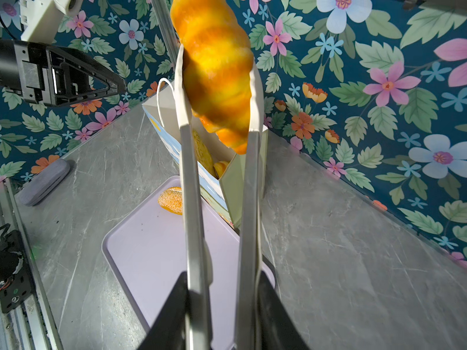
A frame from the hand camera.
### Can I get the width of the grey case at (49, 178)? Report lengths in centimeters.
6.3 cm

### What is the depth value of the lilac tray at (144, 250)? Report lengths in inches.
19.6 in

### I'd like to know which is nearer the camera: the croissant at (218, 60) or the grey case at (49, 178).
the croissant

